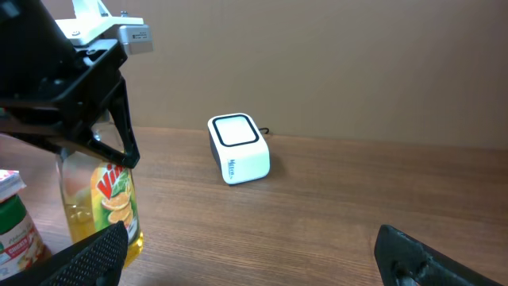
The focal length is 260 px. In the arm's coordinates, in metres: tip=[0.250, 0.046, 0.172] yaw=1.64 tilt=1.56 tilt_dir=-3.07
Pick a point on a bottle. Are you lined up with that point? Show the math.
Bottle: at (98, 193)
Where the gripper would land if lowered vertically: below the picture
Gap right in the picture ≈ -0.125 m
Gap up in the picture ≈ 0.097 m
Picture right, in the arm's axes = (cos(yaw), sin(yaw)) = (cos(1.64), sin(1.64)) = (-0.069, 0.998)
Picture up, in the arm's axes = (-sin(yaw), cos(yaw)) = (-0.998, -0.069)
Move = gap right × picture right + gap up × picture up = -0.125 × (-0.069, 0.998) + 0.097 × (-0.998, -0.069) = (-0.088, -0.131) m
New position = tip + move = (0.250, 0.046) + (-0.088, -0.131) = (0.162, -0.085) m
Length of the move = √((-0.088)² + (-0.131)²) = 0.158 m
Lined up (within 0.02 m)? 0.158 ≥ 0.02, so no
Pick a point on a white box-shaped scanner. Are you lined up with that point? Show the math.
White box-shaped scanner: at (239, 146)
Where the gripper would land if lowered vertically: below the picture
Gap right in the picture ≈ -0.024 m
Gap up in the picture ≈ 0.328 m
Picture right, in the arm's axes = (cos(yaw), sin(yaw)) = (cos(1.64), sin(1.64)) = (-0.069, 0.998)
Picture up, in the arm's axes = (-sin(yaw), cos(yaw)) = (-0.998, -0.069)
Move = gap right × picture right + gap up × picture up = -0.024 × (-0.069, 0.998) + 0.328 × (-0.998, -0.069) = (-0.326, -0.047) m
New position = tip + move = (0.250, 0.046) + (-0.326, -0.047) = (-0.076, -0.001) m
Length of the move = √((-0.326)² + (-0.047)²) = 0.329 m
Lined up (within 0.02 m)? 0.329 ≥ 0.02, so no
